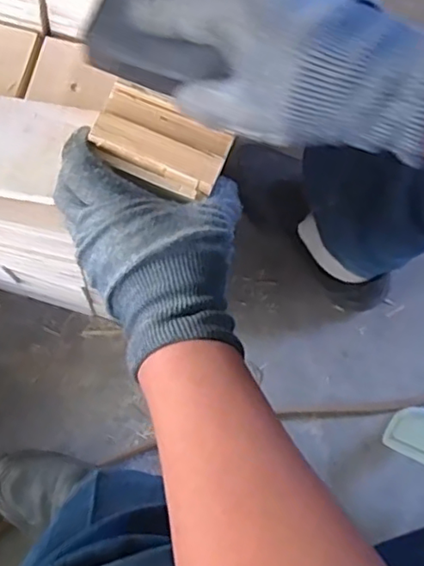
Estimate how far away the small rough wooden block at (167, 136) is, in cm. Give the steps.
Edges: (99, 113), (222, 169)
True size: about 9.3 cm
Size in pixels = sqrt((222 - 99)^2 + (169 - 113)^2) = 135 px
Focal length: about 590 px
Distance = focal length * true size / size in pixels = 590 * 9.3 / 135 = 40.6 cm
